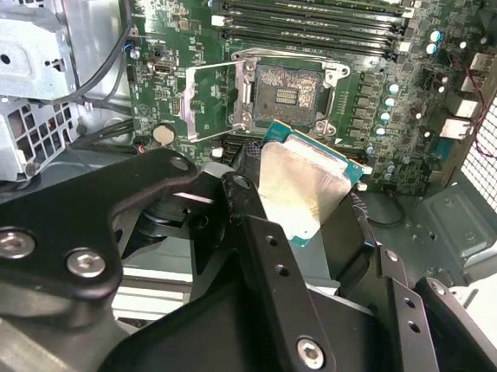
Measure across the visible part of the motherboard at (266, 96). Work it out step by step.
Physical size ≈ 29.7 cm
Opposite edges: (132, 96), (470, 96)
Apparent size = 470 - 132 = 338 px
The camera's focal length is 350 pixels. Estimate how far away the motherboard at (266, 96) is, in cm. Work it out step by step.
Distance from the camera = focal length × physical size / apparent size = 350 × 29.7 / 338 = 30.8 cm
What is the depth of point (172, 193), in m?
0.099
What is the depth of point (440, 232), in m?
0.287
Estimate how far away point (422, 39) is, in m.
0.280
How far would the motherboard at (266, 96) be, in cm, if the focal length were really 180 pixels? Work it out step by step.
Distance from the camera = focal length × physical size / apparent size = 180 × 29.7 / 338 = 15.8 cm
